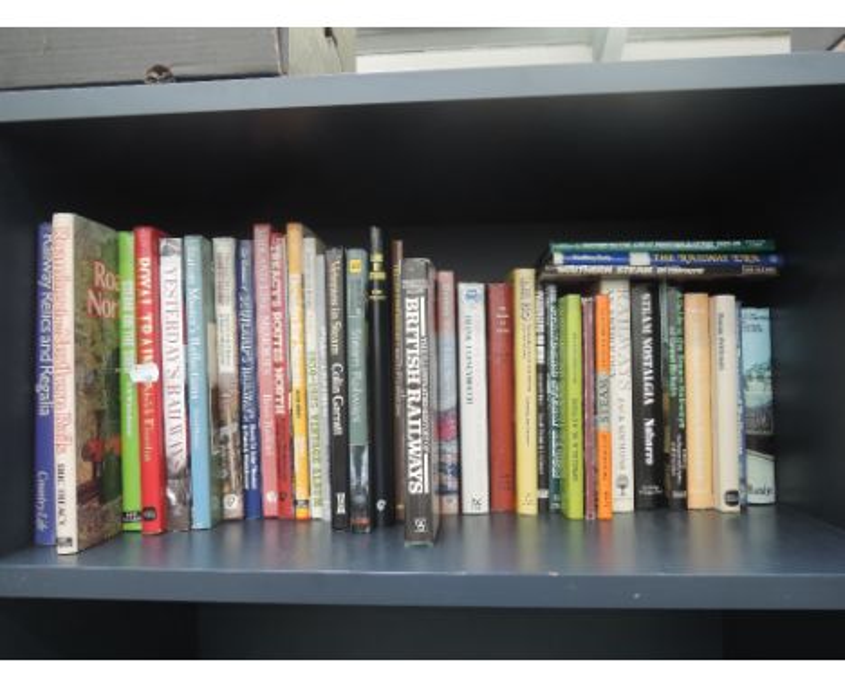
Side to side, the width of the white book spine at pixel (64,383) is about 1.8 centimetres.
The depth of the white book spine at pixel (64,383) is 63.5 centimetres.
Physically, the green book spine at pixel (129,388) is about 27.4 centimetres in length.
The real-world width of the red book spine at pixel (148,383) is close to 2.0 centimetres.
In camera coordinates, the green book spine at pixel (129,388) has a depth of 69.3 centimetres.
For the red book spine at pixel (148,383) versus the row of books at pixel (354,386), the larger object is the row of books.
